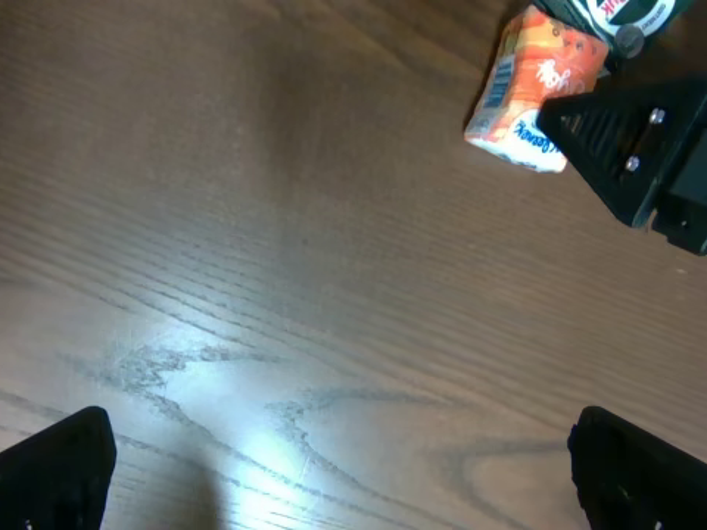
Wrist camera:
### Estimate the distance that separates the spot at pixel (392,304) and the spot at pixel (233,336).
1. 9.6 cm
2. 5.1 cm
1

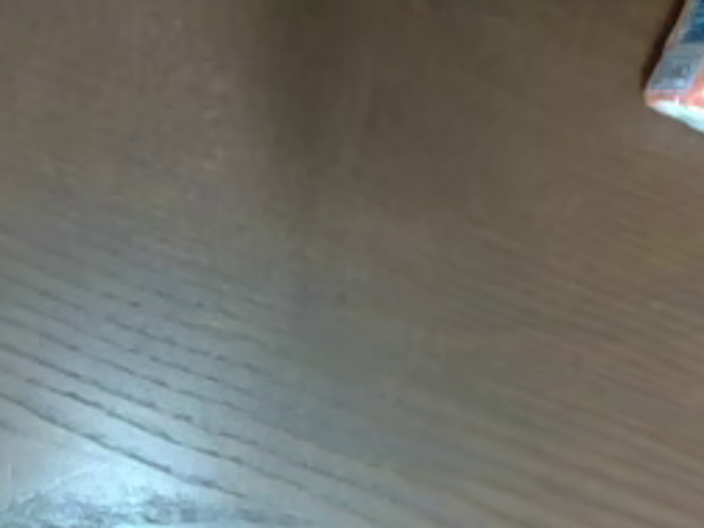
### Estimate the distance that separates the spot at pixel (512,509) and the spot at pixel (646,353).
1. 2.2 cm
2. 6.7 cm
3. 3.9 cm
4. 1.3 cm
2

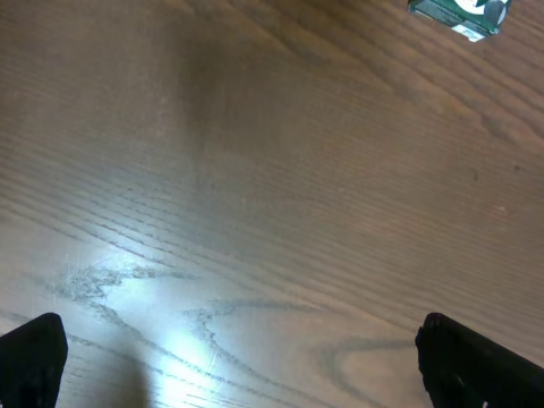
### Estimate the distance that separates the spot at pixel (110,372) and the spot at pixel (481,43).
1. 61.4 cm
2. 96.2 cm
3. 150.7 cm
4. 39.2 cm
4

